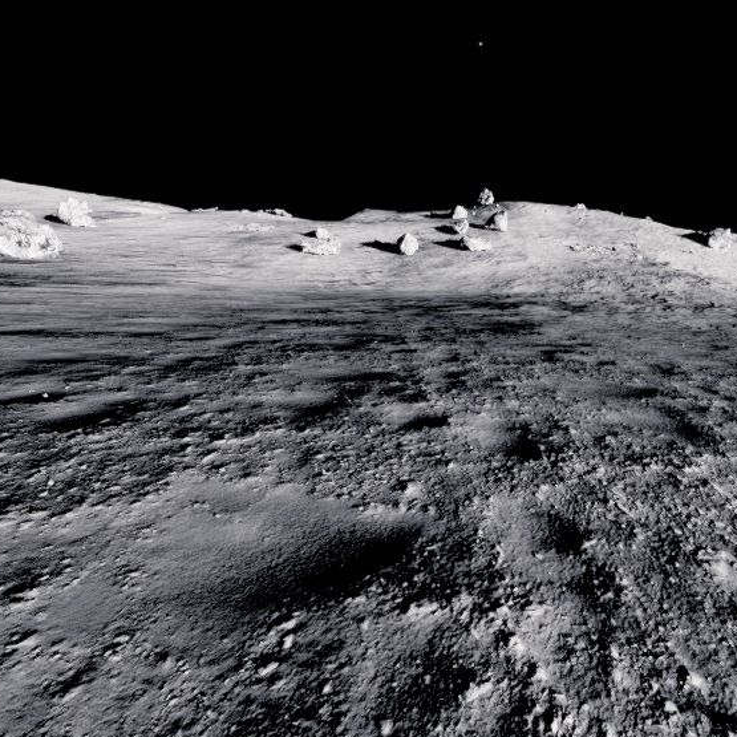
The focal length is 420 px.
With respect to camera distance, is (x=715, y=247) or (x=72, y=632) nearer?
(x=72, y=632)

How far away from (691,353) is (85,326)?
14.1 metres

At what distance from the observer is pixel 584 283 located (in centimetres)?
3376

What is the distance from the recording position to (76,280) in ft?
69.7

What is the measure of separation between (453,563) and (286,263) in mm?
37095

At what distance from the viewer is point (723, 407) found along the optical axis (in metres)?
5.76

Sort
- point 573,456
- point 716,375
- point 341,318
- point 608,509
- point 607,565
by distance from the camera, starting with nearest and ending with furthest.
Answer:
point 607,565 → point 608,509 → point 573,456 → point 716,375 → point 341,318

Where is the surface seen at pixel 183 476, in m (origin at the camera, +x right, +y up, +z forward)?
(-1.33, -0.77, 3.15)

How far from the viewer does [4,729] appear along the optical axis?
1481 mm

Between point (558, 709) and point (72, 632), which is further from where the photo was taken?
point (72, 632)

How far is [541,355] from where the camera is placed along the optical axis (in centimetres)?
893

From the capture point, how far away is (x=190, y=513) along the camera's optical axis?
2.71 m

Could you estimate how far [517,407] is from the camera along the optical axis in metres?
5.24

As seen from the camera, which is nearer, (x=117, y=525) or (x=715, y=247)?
(x=117, y=525)

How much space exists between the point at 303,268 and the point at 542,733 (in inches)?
1444

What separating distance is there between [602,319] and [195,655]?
765 inches

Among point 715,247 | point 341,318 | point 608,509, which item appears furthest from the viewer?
point 715,247

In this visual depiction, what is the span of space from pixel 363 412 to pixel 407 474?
4.86ft

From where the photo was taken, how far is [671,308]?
23.8 m

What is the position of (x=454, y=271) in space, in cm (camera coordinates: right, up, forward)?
(787, 885, 3790)

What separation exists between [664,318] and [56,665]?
76.6 ft

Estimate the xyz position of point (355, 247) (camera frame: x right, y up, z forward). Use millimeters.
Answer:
(-1334, 12826, 44405)

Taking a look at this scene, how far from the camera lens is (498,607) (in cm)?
208
